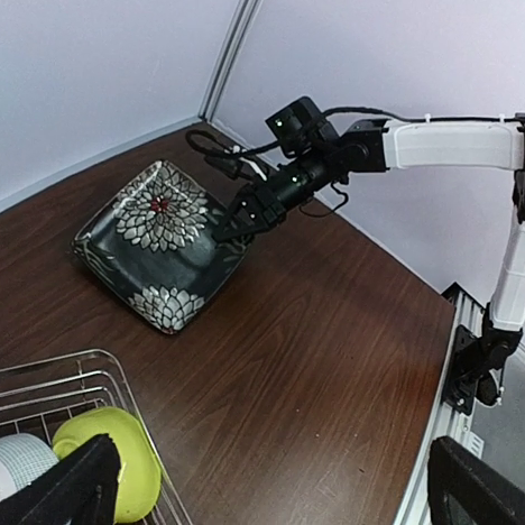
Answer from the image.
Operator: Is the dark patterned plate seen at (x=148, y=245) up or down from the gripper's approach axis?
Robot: down
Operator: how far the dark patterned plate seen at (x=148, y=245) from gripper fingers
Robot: 414 millimetres
